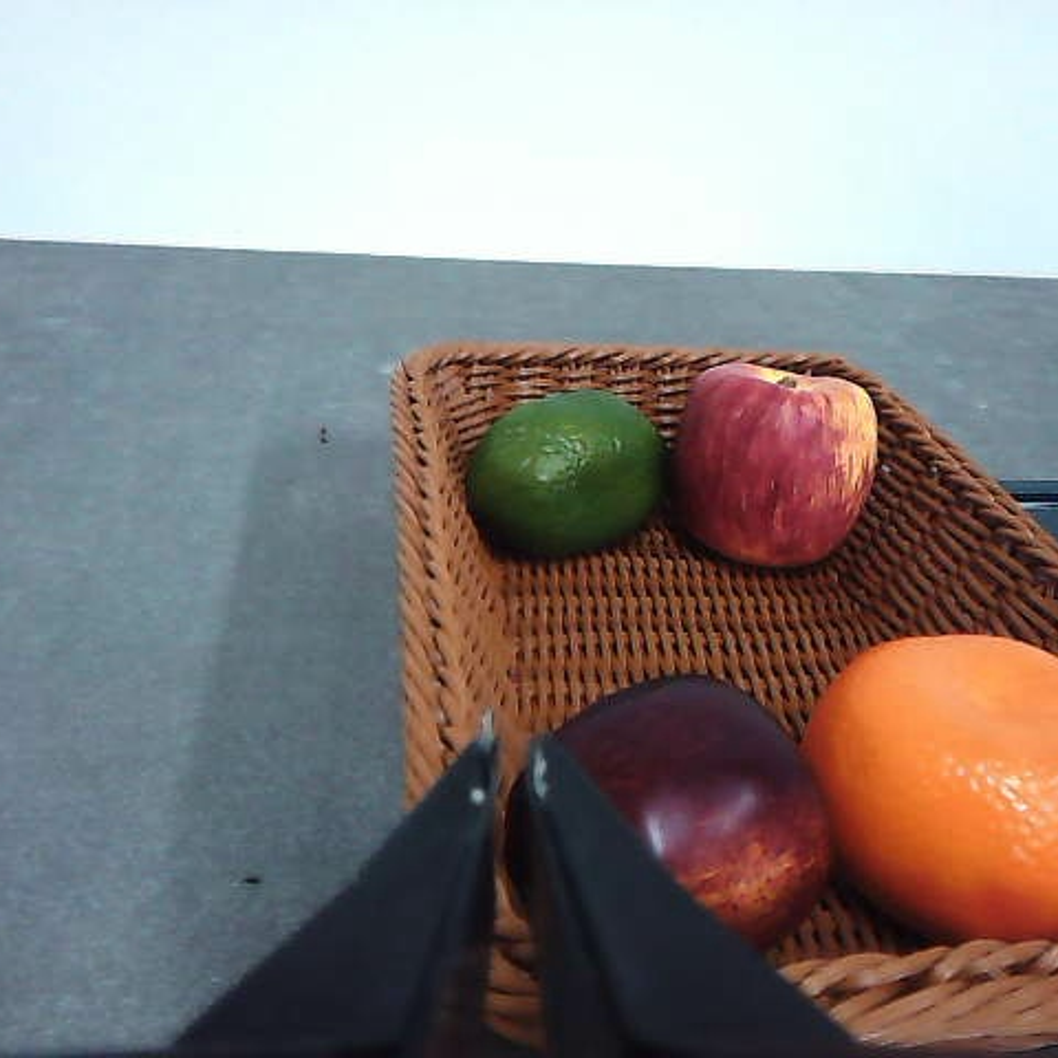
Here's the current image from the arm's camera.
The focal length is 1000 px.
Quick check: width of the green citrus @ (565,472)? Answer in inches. 2.8 inches
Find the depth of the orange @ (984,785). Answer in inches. 8.3 inches
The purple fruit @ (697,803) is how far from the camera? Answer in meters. 0.198 meters
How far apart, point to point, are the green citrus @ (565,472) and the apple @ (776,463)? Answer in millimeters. 71 millimeters
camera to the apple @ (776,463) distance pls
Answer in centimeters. 33.6 centimeters
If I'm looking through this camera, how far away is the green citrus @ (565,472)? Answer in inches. 13.4 inches
